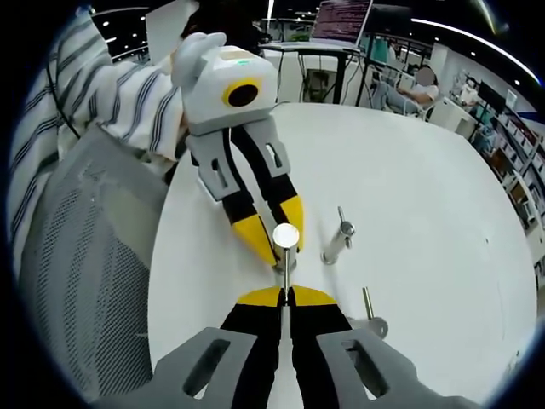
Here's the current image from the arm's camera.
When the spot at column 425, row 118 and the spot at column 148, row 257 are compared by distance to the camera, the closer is the spot at column 148, row 257.
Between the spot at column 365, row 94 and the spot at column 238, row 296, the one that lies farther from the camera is the spot at column 365, row 94.
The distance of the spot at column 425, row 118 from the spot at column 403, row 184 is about 75.9 inches.
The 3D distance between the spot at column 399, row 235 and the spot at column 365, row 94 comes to 79.9 inches.
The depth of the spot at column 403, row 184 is 10.0 inches.
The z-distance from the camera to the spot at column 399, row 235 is 7.7 inches.
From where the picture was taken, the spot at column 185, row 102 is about 4.1 inches away.
